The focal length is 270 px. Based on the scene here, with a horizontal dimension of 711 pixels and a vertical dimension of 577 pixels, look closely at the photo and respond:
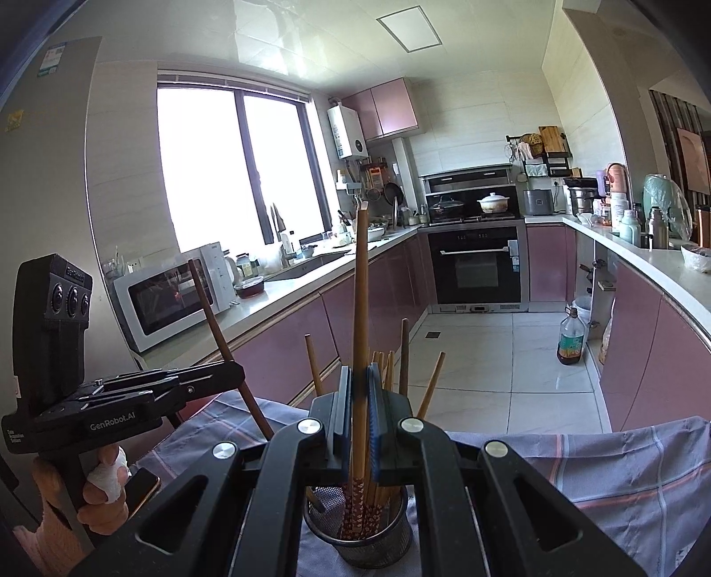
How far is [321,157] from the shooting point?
2.126m

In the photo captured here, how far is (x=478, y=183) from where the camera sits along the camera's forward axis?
2208 mm

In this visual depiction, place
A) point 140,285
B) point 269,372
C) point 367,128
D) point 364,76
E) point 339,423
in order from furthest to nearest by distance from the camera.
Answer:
point 367,128, point 364,76, point 269,372, point 140,285, point 339,423

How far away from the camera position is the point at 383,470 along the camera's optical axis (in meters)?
0.061

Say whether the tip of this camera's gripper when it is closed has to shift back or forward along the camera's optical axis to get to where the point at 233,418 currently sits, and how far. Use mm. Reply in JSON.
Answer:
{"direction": "forward", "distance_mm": 331}

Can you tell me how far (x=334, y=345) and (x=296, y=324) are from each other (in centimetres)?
26.9

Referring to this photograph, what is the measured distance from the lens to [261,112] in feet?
5.302

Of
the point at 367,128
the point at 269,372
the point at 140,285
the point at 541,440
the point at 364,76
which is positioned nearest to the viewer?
the point at 541,440

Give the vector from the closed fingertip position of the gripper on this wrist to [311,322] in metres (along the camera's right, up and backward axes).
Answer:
(-0.180, -0.020, -0.944)

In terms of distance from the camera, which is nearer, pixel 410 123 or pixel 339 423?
pixel 339 423

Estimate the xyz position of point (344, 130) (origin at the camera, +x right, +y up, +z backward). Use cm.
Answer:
(-11.0, 160.0, -208.6)

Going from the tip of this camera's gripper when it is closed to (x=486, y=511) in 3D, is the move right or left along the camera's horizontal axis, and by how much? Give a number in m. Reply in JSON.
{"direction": "right", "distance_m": 0.030}

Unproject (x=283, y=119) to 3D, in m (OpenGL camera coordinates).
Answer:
(-0.615, 1.574, -1.829)

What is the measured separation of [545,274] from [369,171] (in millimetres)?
1910

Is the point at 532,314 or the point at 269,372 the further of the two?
the point at 532,314

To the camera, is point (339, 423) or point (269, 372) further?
point (269, 372)

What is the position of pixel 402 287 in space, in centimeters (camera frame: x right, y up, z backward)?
(32.8, 14.5, -193.2)

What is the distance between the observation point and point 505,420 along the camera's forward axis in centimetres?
112.2

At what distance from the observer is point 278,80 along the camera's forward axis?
1.552m

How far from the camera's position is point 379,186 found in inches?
100.73

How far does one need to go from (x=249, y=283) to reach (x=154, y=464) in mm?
836

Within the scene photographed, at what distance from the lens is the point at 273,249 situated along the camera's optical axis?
1.536 m

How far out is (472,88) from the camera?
5.976ft

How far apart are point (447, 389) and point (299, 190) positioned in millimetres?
1847

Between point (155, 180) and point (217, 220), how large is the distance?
0.501m

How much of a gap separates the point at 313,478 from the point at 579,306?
1.912 m

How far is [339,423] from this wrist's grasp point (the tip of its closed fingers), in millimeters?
49
